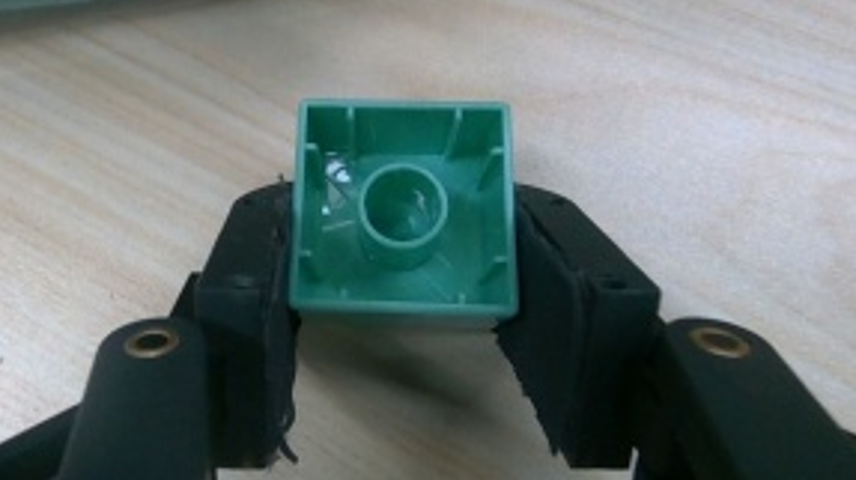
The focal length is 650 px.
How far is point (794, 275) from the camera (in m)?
0.110
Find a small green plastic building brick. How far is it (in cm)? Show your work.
Pixel: (401, 251)
Edge pixels: (293, 211), (511, 211)
Size in the image = 511 - 293 = 218 px
Real size ~ 2.8 cm
Distance = focal length * real size / size in the image = 650 * 2.8 / 218 = 8.3 cm
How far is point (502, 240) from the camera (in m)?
0.084
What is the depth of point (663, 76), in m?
0.123
